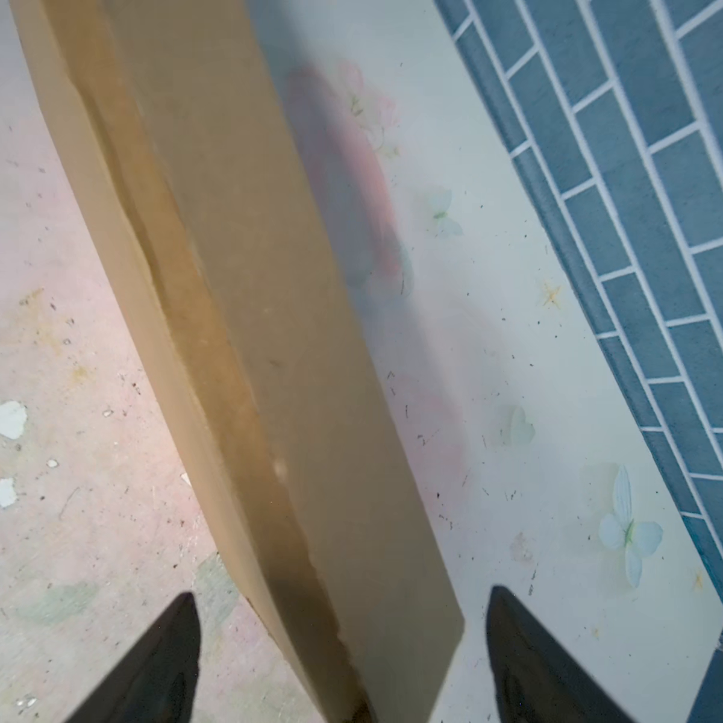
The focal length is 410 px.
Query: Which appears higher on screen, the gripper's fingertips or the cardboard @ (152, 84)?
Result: the cardboard @ (152, 84)
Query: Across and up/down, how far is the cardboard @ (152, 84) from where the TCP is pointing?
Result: 0.040 m to the left, then 0.102 m up
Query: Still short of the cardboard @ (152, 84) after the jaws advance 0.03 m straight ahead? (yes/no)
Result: yes
